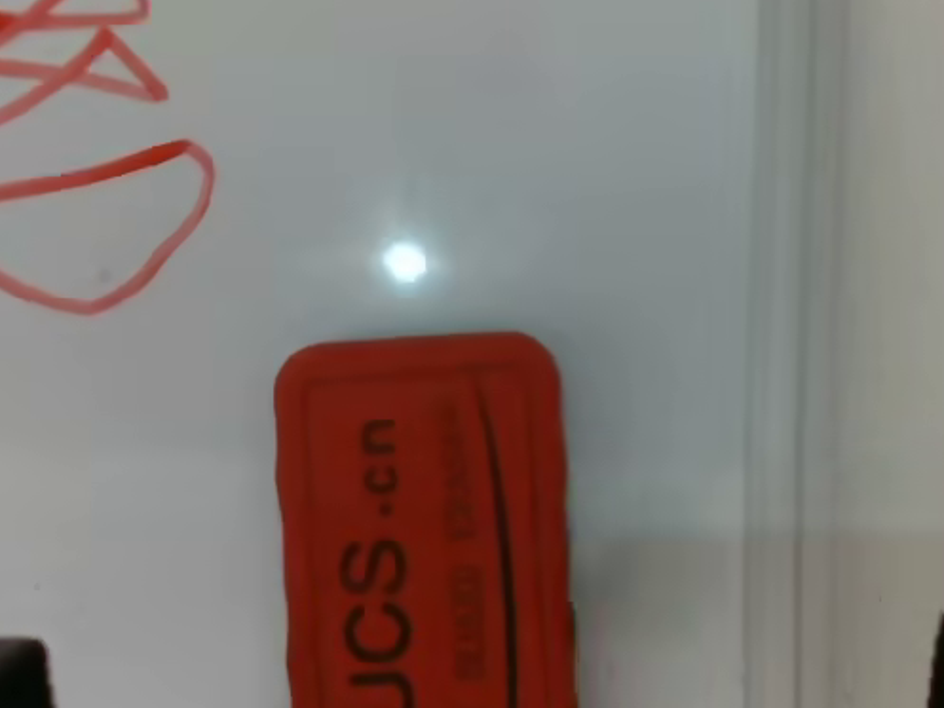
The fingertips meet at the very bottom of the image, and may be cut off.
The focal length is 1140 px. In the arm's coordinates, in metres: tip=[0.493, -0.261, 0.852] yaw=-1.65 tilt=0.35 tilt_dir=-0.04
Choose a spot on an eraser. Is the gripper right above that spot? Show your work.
Eraser: pixel (420, 445)
Where the gripper would land: (482, 528)
Gap right in the image ≈ -0.012 m
Gap up in the image ≈ 0.017 m
Image right, in the arm's axes = (cos(yaw), sin(yaw)) = (cos(-1.65), sin(-1.65)) = (-0.079, -0.997)
Image up, in the arm's axes = (-sin(yaw), cos(yaw)) = (0.997, -0.079)
Move = gap right * image right + gap up * image up = -0.012 * (-0.079, -0.997) + 0.017 * (0.997, -0.079) = (0.018, 0.011) m
Target = tip + move = (0.493, -0.261) + (0.018, 0.011) = (0.511, -0.250) m
Length of the move = sqrt(0.018^2 + 0.011^2) = 0.021 m
Lined up (within 0.02 m)? 0.021 >= 0.02, so no
